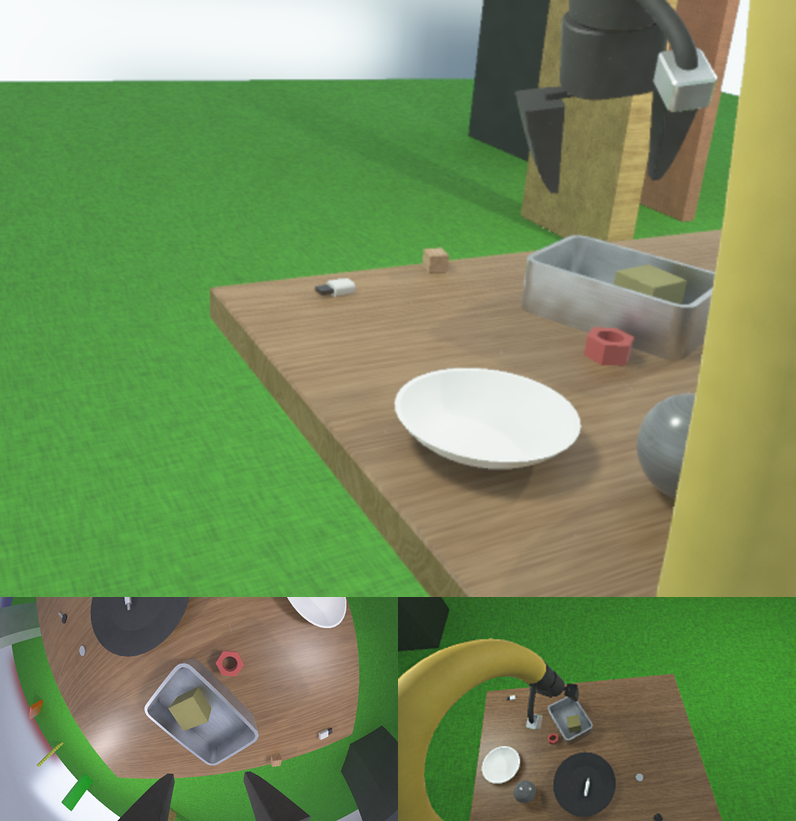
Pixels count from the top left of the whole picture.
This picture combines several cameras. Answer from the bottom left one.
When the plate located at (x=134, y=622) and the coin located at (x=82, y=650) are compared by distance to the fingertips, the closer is the plate.
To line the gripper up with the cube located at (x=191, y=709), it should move one inch left and three inches up.
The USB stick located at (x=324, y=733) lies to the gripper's right.
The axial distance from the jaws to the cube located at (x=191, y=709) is two inches.
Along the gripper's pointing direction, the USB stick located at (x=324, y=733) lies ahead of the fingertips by two inches.
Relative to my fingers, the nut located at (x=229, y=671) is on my right.
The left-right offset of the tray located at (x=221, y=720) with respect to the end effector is one inch right.
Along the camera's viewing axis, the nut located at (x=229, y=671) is seven inches out.
